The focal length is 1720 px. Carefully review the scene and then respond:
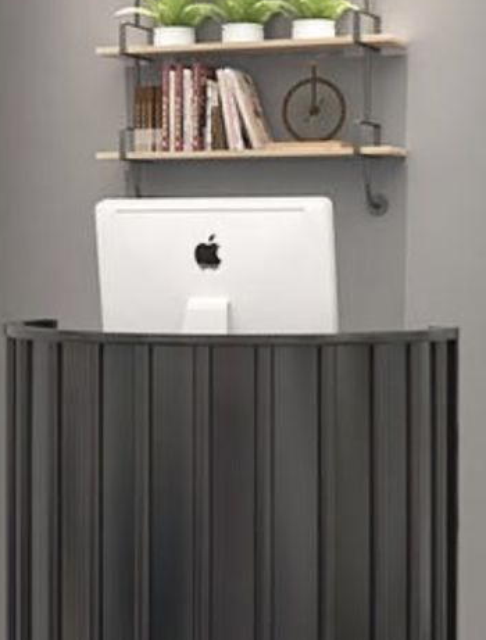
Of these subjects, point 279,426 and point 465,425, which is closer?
point 279,426

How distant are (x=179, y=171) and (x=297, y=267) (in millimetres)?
2011

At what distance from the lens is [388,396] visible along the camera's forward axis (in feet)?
10.7

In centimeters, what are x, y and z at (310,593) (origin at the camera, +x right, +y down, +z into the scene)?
(13, 51, 321)

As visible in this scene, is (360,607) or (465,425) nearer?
(360,607)

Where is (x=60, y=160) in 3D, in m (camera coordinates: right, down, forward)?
(-0.57, -0.50, 5.41)

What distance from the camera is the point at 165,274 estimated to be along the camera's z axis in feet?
11.4

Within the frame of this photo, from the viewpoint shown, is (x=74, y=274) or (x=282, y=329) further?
(x=74, y=274)

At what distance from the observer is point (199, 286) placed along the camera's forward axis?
3.46 meters

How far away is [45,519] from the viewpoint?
133 inches

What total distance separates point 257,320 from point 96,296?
2.01 meters

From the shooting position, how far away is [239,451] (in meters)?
3.18

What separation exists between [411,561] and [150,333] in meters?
0.67

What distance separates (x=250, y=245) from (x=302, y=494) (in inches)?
20.5

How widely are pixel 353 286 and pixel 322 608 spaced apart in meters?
2.00

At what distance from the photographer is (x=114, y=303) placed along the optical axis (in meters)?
3.57

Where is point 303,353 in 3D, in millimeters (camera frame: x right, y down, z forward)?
(111, 62, 3180)

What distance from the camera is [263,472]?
3.19 meters

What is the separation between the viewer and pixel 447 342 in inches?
135

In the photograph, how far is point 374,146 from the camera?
498 cm

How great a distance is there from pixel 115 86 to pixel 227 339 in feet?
7.68
